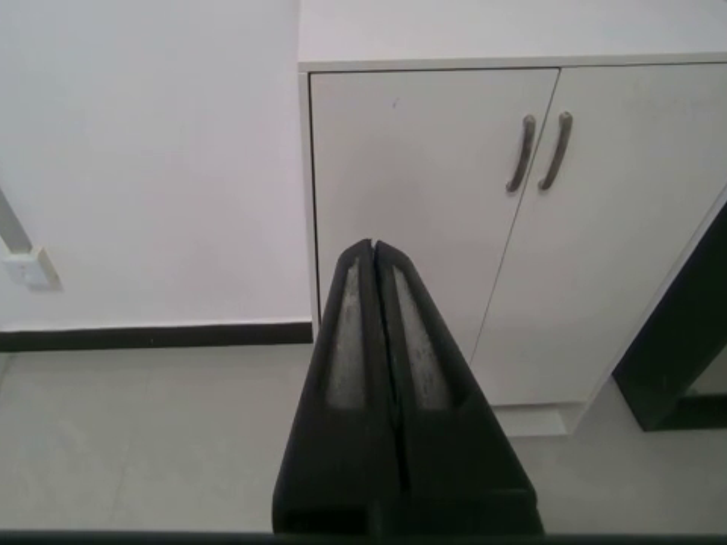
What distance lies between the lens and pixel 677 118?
53.8cm

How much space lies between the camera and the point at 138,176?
0.826 meters

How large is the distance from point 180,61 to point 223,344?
636 millimetres

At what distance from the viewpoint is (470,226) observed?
61.1 cm

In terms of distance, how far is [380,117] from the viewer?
0.496 metres

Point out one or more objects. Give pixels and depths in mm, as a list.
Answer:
- white cabinet (532,212): 606 mm

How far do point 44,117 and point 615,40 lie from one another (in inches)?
30.77

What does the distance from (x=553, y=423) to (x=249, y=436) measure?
62.1 cm

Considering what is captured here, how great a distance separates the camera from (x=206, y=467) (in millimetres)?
945

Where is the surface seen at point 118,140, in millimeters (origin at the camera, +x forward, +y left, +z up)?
(778, 395, 214)

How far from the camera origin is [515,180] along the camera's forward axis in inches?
22.15

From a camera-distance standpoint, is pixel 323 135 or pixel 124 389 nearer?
pixel 323 135

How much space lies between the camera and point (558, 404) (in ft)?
3.388

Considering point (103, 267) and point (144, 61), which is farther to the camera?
point (103, 267)

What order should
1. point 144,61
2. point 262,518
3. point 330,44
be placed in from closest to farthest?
point 330,44, point 144,61, point 262,518

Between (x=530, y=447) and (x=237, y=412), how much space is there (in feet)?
1.988

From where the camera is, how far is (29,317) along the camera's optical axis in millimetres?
1035

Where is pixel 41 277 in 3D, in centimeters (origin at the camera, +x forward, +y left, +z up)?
(93.2, 63.2, -1.0)
